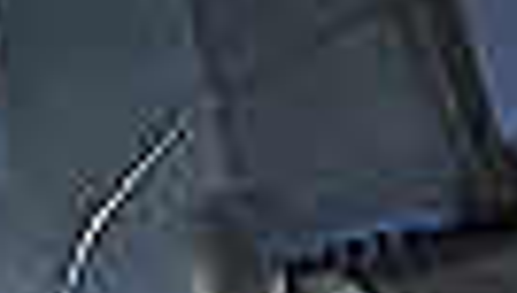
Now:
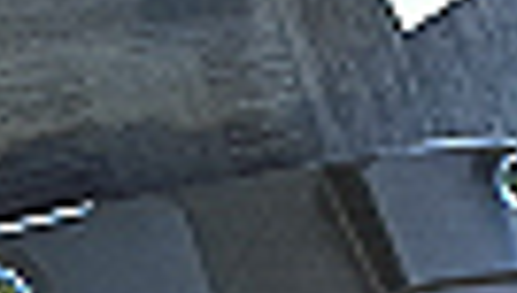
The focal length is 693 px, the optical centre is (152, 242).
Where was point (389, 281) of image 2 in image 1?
[451, 53]
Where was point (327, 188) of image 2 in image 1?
out of view
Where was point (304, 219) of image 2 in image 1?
out of view
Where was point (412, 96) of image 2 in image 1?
out of view
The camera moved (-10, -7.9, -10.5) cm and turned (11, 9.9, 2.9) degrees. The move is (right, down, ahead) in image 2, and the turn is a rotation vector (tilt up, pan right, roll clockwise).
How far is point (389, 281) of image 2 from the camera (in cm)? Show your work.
Match in image 1: (451, 53)
Lens distortion: small
Corrected for the turn = (451, 53) rotated by (-11, -9.9, -2.9) degrees = (304, 186)
Parallax in y = 186 - 281 = -95 px
Pixels from centre = 186 - 242 = -56 px
Depth = (focal length · move down - pixels from centre · move ahead) / parallax = (693 · (-7.9) - (-56) · (-10.5)) / (-95) = (-5474.7 - 588) / (-95) = -6062.7 / (-95) = 63.8 cm
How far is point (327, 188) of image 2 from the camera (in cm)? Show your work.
Match in image 1: out of view, so can't triangulate
Depth by eye ≈ 66.9 cm
